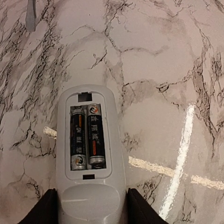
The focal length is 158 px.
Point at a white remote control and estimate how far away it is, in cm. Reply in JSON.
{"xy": [90, 196], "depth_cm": 7.9}
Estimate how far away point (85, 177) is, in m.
0.088
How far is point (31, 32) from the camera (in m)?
0.192
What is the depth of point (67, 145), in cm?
9.8
